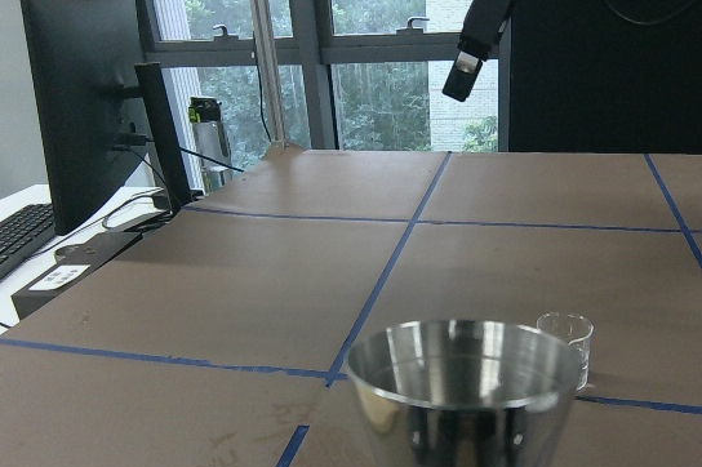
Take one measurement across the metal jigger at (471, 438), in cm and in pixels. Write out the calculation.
True size ~ 7.0 cm
Edge pixels: (369, 438), (558, 438)
Size in pixels = 558 - 369 = 189 px
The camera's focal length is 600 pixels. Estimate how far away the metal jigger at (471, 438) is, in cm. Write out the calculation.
Distance = focal length * true size / size in pixels = 600 * 7.0 / 189 = 22.2 cm
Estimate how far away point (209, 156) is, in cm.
129.8
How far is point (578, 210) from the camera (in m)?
0.950
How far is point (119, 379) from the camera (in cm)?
59.2
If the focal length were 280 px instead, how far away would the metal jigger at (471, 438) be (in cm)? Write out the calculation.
Distance = focal length * true size / size in pixels = 280 * 7.0 / 189 = 10.4 cm
